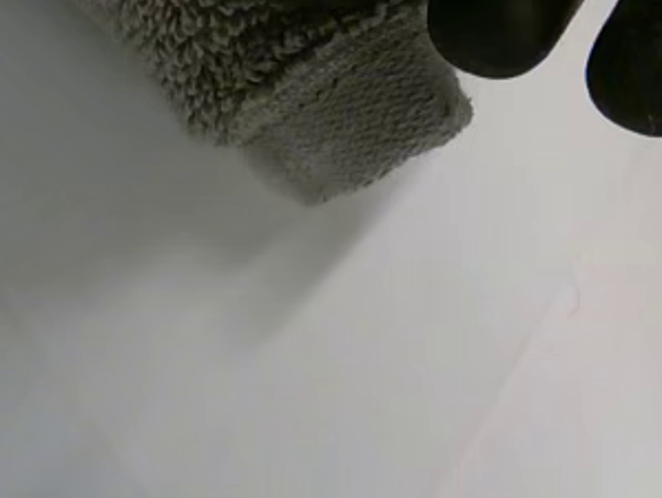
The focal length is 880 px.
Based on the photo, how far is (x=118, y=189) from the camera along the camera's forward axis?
6.46 inches

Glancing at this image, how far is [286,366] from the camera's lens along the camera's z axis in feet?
0.603

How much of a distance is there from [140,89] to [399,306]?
80 mm

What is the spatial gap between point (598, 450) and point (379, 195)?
0.359 ft

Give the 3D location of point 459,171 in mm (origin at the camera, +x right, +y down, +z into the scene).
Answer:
(35, -21, 236)

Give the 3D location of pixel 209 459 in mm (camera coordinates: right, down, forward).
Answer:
(-22, 38, 167)

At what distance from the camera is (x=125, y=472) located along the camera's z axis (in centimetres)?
15.6

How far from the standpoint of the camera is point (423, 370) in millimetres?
212

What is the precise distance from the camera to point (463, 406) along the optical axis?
220 mm

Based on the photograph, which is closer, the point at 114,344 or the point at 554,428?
the point at 114,344

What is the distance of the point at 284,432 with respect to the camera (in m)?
0.181

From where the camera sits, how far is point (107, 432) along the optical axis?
0.155m

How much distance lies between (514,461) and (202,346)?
0.328 ft

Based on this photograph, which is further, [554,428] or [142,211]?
[554,428]

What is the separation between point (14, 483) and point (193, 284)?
0.047 m

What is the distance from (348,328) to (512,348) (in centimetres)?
6.1

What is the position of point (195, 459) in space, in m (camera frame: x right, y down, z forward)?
(-0.024, 0.038, 0.166)

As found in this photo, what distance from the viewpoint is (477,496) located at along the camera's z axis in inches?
8.58

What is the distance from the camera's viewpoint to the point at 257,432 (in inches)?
6.92

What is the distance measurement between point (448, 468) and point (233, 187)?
85mm
